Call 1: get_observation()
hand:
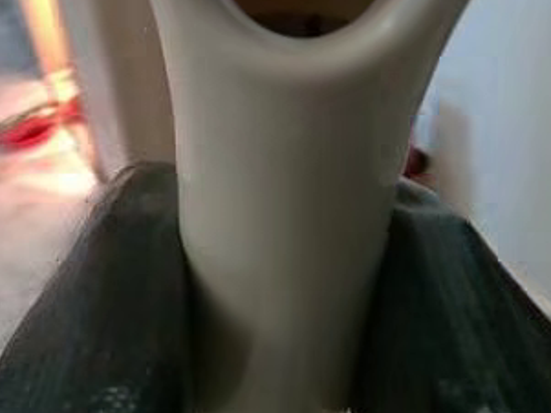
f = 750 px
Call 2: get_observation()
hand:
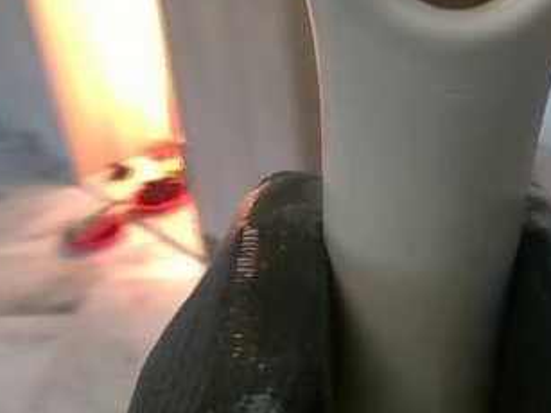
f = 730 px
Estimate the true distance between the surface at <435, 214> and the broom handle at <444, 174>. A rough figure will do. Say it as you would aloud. four millimetres
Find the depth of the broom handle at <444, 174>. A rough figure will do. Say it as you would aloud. sixty-four millimetres
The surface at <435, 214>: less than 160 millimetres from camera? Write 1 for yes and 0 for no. 1
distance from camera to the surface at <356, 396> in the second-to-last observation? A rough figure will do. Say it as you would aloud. eighty-nine millimetres
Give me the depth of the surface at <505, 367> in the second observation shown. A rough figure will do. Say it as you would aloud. seventy-nine millimetres
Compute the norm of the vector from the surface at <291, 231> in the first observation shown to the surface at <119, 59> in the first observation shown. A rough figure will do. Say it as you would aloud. nine hundred eighty-one millimetres
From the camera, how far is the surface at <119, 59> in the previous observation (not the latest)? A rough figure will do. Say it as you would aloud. one thousand one millimetres
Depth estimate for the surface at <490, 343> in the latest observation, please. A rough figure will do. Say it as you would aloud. seventy-seven millimetres
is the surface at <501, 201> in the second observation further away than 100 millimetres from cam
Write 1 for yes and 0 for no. 0
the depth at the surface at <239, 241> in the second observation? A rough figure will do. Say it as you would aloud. seventy-four millimetres
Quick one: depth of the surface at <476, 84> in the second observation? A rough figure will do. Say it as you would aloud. sixty-one millimetres
